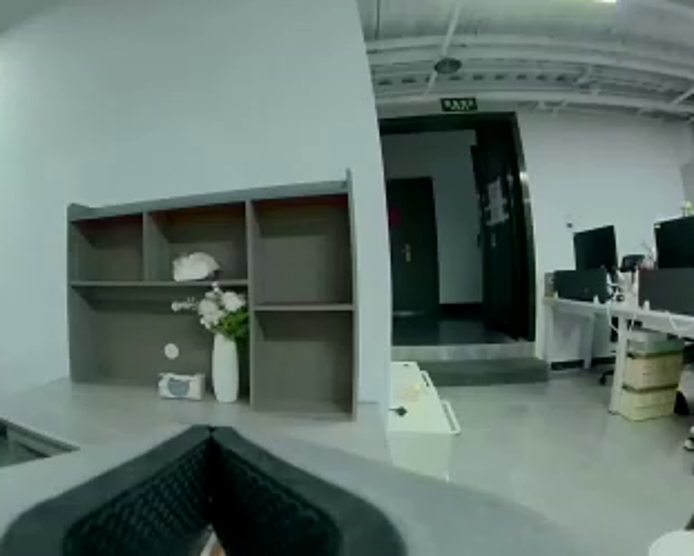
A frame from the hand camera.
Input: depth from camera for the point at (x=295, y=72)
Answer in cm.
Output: 92 cm, roughly.
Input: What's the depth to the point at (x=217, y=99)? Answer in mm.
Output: I'd say 919 mm.
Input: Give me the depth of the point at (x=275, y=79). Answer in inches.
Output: 36 in, roughly.
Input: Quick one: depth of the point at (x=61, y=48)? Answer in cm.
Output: Estimated at 90 cm.
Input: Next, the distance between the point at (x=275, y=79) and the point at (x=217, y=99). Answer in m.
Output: Somewhere around 0.19 m.
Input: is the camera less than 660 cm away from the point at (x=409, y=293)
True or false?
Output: True
